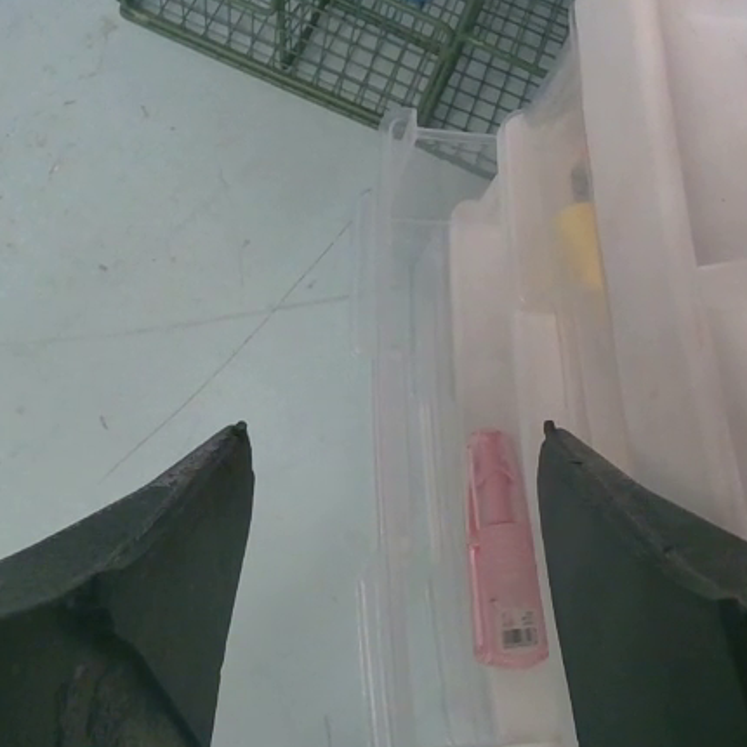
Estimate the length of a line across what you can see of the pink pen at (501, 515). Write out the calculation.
True size ≈ 8.2 cm
Edge pixels: (495, 430), (512, 668)
Size in pixels = √((512 − 495)² + (668 − 430)²) = 239 px
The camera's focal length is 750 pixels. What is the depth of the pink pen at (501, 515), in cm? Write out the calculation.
Depth = focal length × true size ÷ size in pixels = 750 × 8.2 ÷ 239 = 25.7 cm
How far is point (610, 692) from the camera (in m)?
0.099
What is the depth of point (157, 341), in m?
0.354
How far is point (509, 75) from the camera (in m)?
0.444
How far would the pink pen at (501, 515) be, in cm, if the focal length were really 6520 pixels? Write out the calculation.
Depth = focal length × true size ÷ size in pixels = 6520 × 8.2 ÷ 239 = 223.7 cm
